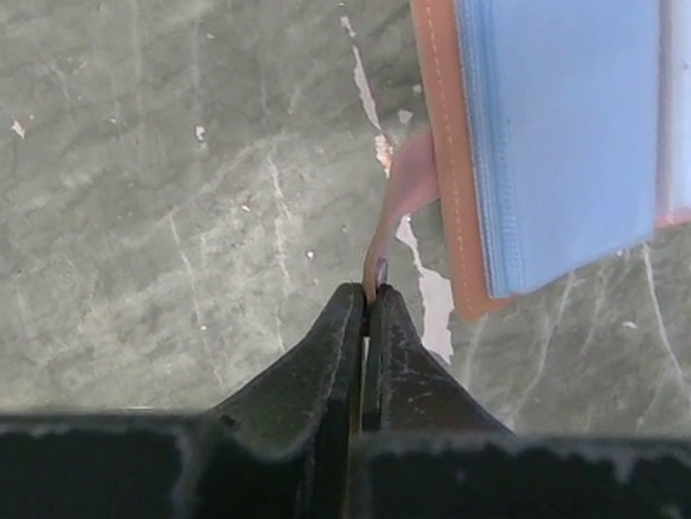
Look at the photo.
Q: Determine the distance from pixel [529, 16] to pixel [123, 140]. Give it in cm. Return JSON.
A: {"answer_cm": 11.8}
Q: Guess how far pixel [522, 21] is from the lens. Give it in cm. Return JSON.
A: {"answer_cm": 17.9}
Q: Straight-line distance, pixel [559, 395] to pixel [522, 21] (cm)? Return JSON.
A: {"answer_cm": 14.5}
Q: How far back from the lens is pixel [354, 207] (cm)? Return JSON.
A: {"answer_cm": 20.9}
Q: Please tell me the depth of pixel [76, 109] as seen from the camera. Give it in cm. Return JSON.
A: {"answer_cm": 18.5}
Q: Please tell me the depth of pixel [305, 243] as seen from the camera. Give it in cm. Return JSON.
A: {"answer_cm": 21.2}
Q: Which is the more faraway one, pixel [559, 395] or pixel [529, 16]? Return JSON.
A: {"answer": "pixel [559, 395]"}
